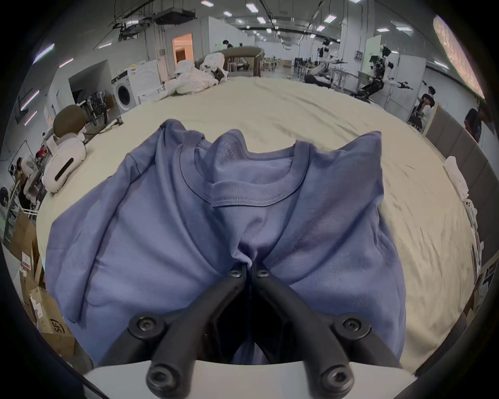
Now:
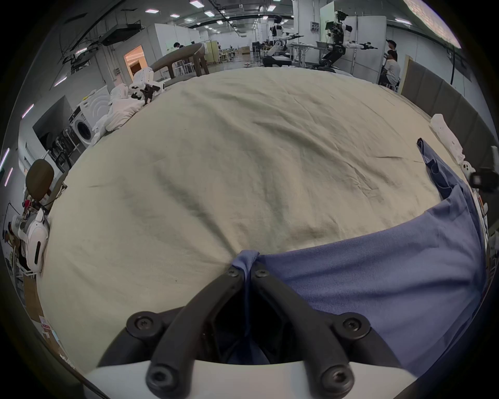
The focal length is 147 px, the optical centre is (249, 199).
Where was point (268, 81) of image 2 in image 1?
[330, 99]
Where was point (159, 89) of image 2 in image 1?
[223, 76]
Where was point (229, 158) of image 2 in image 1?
[331, 135]
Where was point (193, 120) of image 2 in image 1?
[289, 106]
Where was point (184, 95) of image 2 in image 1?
[260, 87]
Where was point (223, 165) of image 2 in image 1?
[329, 137]
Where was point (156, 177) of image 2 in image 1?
[280, 128]
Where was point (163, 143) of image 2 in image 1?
[272, 112]
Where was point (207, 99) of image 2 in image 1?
[291, 97]
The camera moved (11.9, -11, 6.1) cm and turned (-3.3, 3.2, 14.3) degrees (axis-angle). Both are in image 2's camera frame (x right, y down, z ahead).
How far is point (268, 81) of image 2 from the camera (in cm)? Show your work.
Same point in image 1: (330, 99)
Lens distortion: too large to triangulate
Estimated depth ≈ 34.2 cm
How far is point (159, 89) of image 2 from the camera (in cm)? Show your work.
Same point in image 1: (223, 76)
Lens distortion: too large to triangulate
Estimated depth ≈ 52.5 cm
